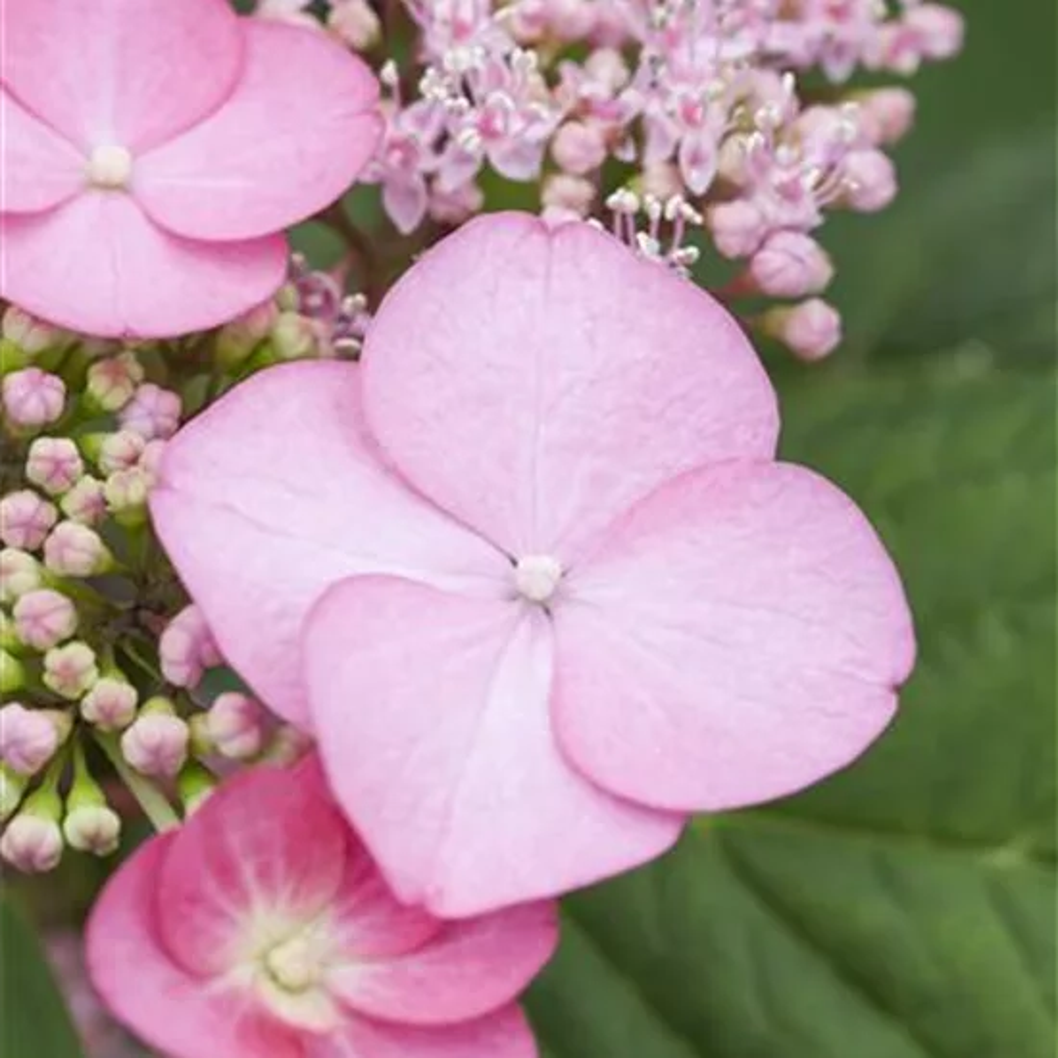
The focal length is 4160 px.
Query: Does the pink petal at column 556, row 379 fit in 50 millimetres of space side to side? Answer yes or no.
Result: yes
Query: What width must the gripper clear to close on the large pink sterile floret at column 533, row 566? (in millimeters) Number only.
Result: 38
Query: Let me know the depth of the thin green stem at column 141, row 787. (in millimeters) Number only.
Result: 216
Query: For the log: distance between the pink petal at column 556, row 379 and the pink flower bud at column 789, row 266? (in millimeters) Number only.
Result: 23
